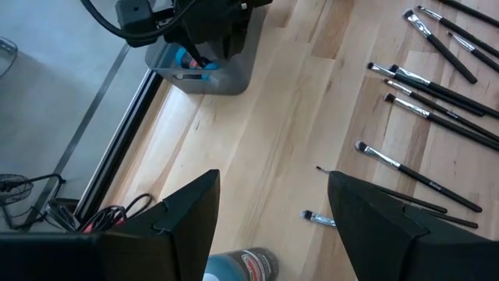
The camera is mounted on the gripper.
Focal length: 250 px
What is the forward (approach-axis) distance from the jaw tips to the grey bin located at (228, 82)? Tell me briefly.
26.5 cm ahead.
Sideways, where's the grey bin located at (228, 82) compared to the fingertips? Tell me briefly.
4.4 cm to the left or so.
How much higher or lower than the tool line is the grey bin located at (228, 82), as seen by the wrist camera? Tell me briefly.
Target offset 1.4 cm up.
